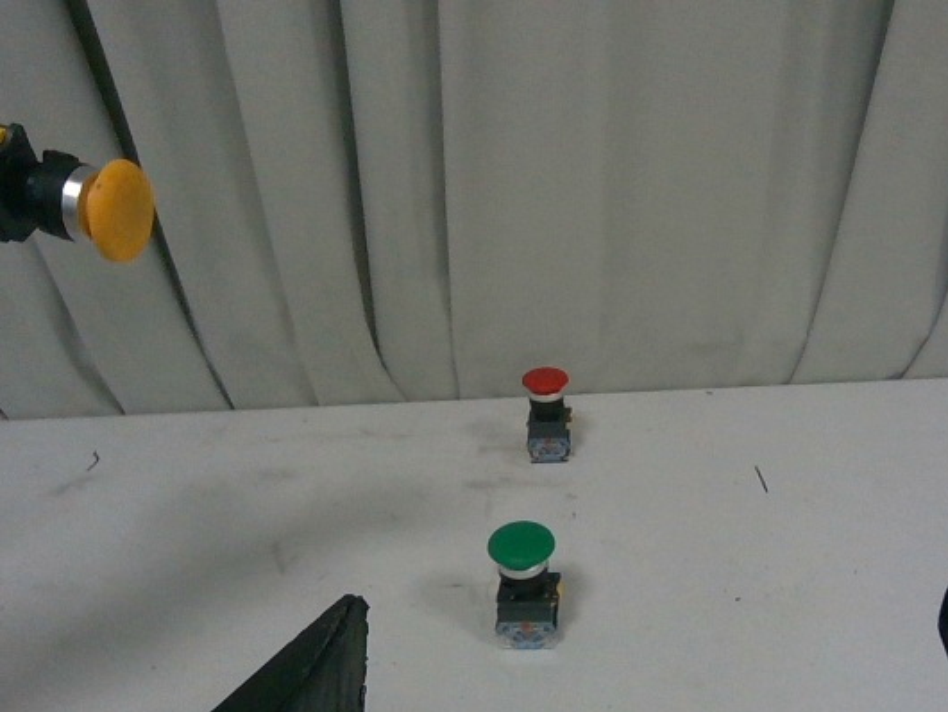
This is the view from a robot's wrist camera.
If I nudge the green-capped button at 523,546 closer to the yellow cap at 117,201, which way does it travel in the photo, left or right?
left
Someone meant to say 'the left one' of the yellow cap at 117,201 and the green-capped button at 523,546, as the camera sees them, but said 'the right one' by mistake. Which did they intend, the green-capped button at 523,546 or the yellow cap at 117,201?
the yellow cap
